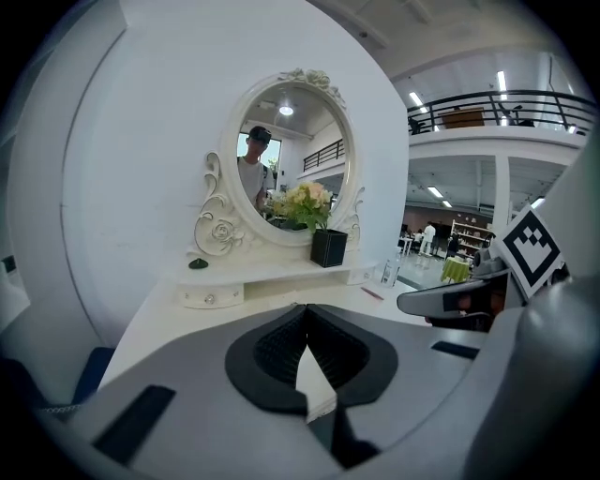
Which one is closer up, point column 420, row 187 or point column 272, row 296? point column 272, row 296
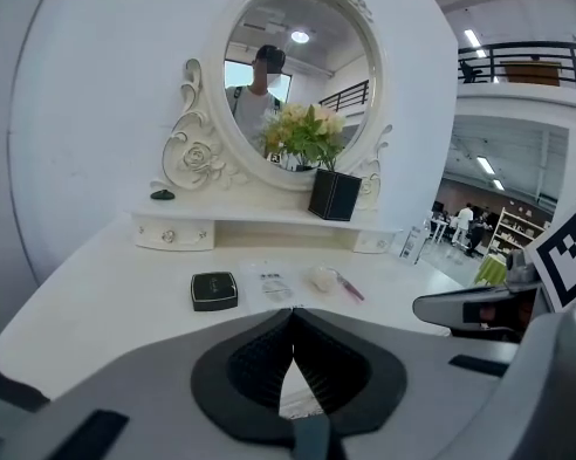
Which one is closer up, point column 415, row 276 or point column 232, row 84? point column 232, row 84
